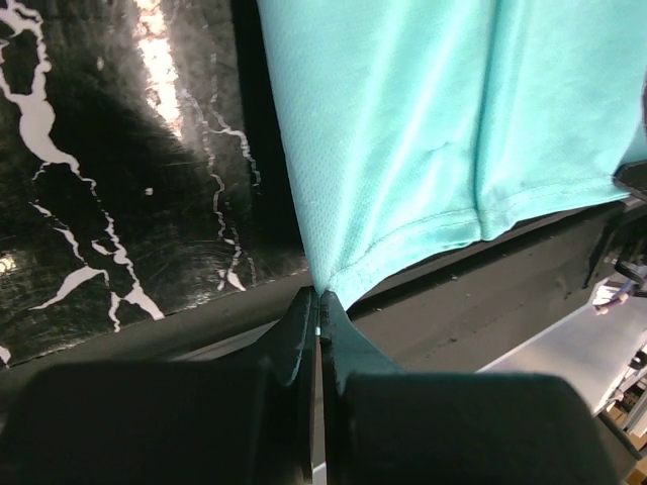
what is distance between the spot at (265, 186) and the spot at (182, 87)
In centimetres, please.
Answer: 4.5 centimetres
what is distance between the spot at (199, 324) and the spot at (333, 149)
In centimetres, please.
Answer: 9.0 centimetres
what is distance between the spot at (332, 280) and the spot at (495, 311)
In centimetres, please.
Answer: 20.6 centimetres
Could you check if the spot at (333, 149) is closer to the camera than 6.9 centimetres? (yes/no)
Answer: no
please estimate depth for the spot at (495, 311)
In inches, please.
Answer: 12.1 inches
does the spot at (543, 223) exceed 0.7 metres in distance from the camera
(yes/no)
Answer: no
